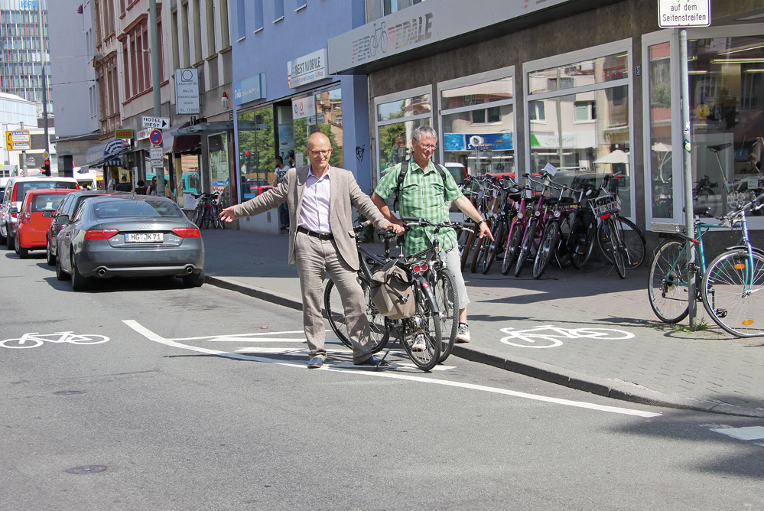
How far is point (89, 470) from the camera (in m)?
4.676
